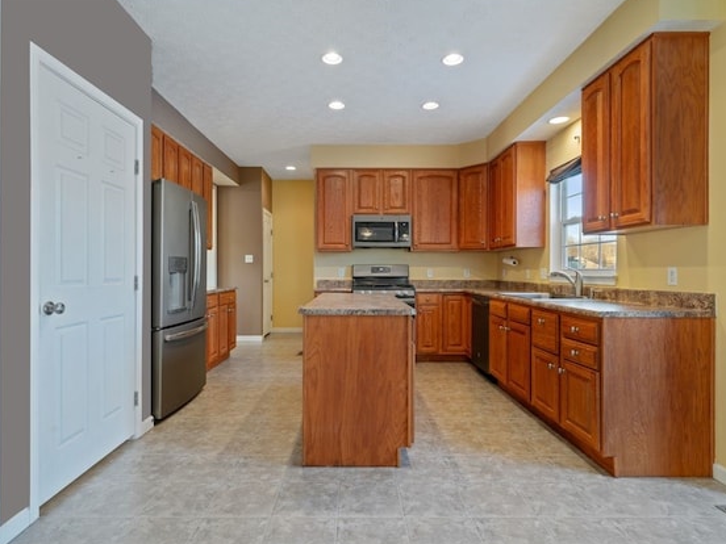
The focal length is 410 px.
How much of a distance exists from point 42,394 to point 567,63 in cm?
388

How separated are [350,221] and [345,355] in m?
3.16

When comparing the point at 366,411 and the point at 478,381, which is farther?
the point at 478,381

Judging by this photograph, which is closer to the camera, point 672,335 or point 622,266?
point 672,335

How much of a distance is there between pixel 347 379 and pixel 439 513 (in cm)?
80

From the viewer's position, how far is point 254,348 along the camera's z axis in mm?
5870

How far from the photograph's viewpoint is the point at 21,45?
1.75 meters

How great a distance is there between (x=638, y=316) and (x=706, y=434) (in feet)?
2.36

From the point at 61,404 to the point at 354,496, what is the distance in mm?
1514

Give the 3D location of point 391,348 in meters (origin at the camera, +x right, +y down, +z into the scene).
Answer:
(0.16, 0.44, 2.36)

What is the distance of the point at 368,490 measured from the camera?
210 cm

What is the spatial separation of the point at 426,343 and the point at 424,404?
1595 mm

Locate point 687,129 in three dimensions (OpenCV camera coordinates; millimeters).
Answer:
(1778, -783, 2297)

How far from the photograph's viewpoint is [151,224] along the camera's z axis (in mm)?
2914

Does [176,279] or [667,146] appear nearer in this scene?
[667,146]

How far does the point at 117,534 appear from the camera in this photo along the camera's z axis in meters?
1.73

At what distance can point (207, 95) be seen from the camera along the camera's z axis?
12.1 feet

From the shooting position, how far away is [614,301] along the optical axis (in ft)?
9.75

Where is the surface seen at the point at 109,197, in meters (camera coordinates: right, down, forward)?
(-1.49, -0.44, 2.40)

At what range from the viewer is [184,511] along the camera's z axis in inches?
74.5

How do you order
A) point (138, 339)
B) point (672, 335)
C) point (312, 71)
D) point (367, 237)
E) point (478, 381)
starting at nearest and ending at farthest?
point (672, 335) < point (138, 339) < point (312, 71) < point (478, 381) < point (367, 237)

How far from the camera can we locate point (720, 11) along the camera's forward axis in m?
2.17

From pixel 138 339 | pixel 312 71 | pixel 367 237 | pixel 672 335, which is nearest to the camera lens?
pixel 672 335
